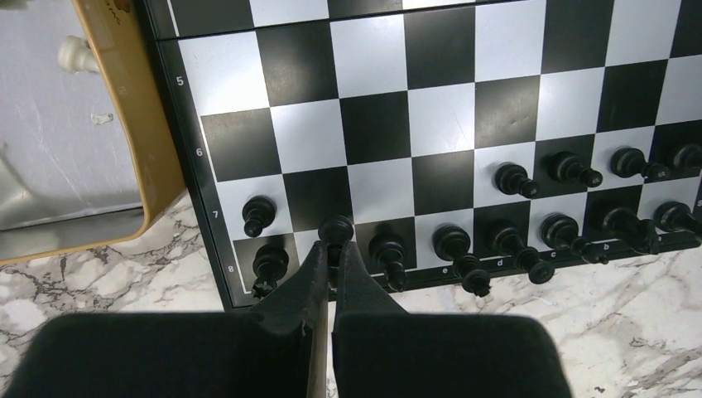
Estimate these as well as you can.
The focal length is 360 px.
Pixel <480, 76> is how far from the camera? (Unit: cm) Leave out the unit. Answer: 16.4
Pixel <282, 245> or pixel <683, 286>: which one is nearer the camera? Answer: pixel <282, 245>
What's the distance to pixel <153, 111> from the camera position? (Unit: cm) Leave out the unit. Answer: 15.1
